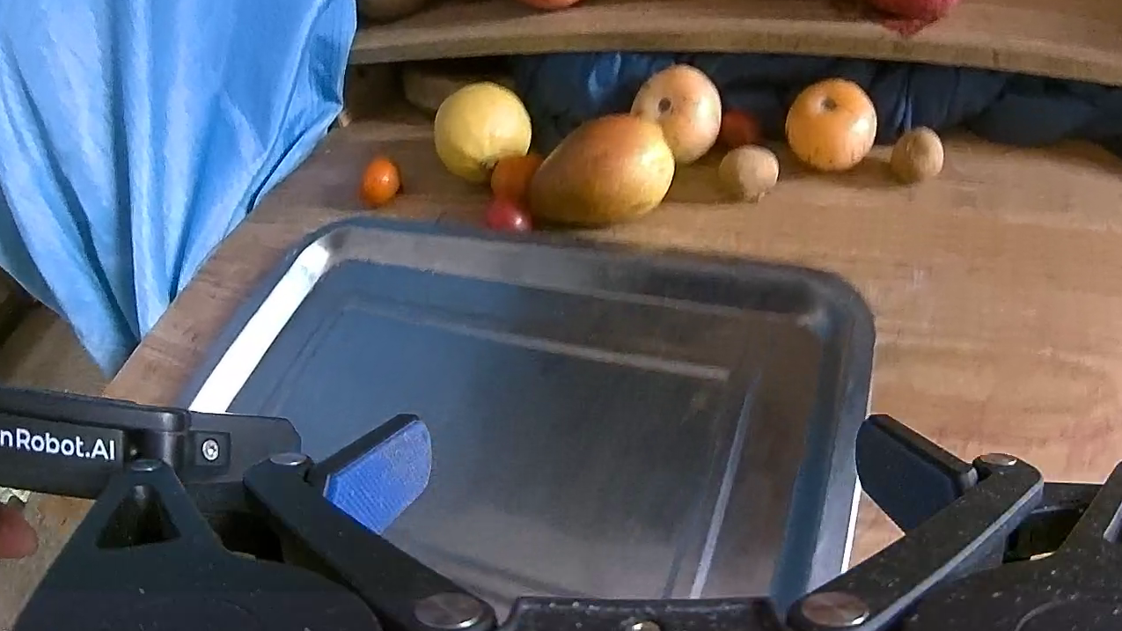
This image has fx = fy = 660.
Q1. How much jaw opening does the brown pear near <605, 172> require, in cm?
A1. 5.1 centimeters.

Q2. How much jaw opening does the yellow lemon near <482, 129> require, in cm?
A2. 5.6 centimeters.

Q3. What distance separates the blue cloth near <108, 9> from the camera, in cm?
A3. 27.4 centimeters.

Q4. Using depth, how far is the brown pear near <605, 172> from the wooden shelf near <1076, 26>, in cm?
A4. 27.2 centimeters.

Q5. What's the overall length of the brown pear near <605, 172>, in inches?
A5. 2.9 inches.

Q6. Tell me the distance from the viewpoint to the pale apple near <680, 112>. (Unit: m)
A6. 0.330 meters.

